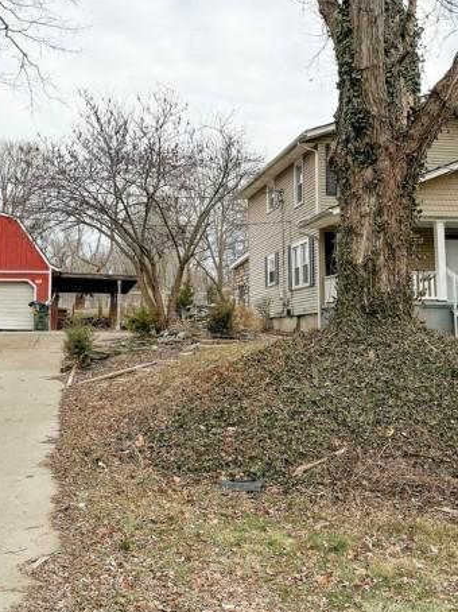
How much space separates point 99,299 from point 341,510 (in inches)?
1495

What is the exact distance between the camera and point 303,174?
63.1 feet

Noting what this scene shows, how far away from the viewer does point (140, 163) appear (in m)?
20.5

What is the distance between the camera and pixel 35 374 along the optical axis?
39.6 ft

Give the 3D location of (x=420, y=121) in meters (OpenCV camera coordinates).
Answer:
(1.86, -1.78, 6.63)

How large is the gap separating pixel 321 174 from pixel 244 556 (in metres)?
14.9

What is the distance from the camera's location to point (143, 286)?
2013cm

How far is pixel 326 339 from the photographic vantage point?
692cm

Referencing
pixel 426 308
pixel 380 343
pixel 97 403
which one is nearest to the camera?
pixel 380 343

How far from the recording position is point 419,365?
6.29 m

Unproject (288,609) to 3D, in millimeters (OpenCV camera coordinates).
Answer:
(292, 1466, 3514)

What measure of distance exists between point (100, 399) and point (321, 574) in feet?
18.9

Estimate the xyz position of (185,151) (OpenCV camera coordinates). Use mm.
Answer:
(-1360, -4800, 21498)

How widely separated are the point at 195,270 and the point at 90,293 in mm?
8651

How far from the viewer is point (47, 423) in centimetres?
837

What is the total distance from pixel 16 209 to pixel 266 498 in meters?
29.9

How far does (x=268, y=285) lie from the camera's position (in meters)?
23.0

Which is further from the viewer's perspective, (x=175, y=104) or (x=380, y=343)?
(x=175, y=104)

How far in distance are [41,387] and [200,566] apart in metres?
7.27

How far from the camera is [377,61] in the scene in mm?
6596

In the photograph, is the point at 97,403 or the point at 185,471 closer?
the point at 185,471

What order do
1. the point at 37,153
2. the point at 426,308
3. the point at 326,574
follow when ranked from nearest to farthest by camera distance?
the point at 326,574, the point at 426,308, the point at 37,153

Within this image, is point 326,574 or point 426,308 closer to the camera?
point 326,574
